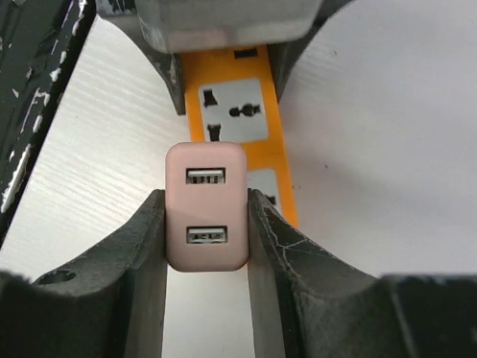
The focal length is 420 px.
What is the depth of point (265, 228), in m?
0.10
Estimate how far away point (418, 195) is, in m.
0.25
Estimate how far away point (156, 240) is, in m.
0.10
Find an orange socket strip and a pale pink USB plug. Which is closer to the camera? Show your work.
Orange socket strip: pixel (229, 107), depth ≈ 22.6 cm
Pale pink USB plug: pixel (206, 165), depth ≈ 12.8 cm
Depths: 12.8 < 22.6
Answer: pale pink USB plug
